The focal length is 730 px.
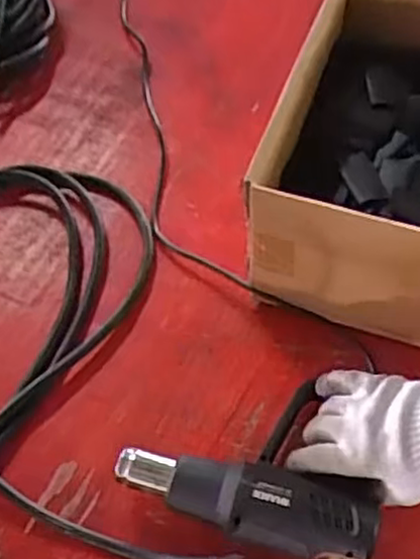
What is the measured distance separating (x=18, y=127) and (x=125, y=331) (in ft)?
1.065

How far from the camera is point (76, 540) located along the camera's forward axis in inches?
25.35

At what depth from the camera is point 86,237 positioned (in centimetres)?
83.6

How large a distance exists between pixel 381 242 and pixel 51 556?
0.404 meters

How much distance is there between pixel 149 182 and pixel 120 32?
24.2cm

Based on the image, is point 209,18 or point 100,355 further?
point 209,18

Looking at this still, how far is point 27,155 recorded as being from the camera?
0.924 metres

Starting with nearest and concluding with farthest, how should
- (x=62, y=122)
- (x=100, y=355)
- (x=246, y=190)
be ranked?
1. (x=246, y=190)
2. (x=100, y=355)
3. (x=62, y=122)

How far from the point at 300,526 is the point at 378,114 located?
1.408 ft

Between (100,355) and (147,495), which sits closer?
(147,495)

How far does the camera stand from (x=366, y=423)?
23.83 inches

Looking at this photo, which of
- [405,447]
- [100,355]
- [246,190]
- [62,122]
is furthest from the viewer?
[62,122]

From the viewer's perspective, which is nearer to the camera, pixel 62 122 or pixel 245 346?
pixel 245 346

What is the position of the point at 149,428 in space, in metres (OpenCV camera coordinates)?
(-0.059, 0.146, 0.701)

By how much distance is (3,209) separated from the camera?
2.820ft

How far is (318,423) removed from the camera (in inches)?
25.24

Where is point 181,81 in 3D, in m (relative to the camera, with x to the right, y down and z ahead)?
(-0.036, -0.242, 0.956)

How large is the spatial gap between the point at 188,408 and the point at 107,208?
10.49 inches

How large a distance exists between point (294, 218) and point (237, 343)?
0.576ft

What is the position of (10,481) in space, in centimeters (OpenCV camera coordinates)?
(-18.9, 19.2, 67.2)

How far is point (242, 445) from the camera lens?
0.697 metres

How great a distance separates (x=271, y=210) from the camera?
2.141ft

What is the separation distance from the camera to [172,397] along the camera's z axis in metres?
0.721
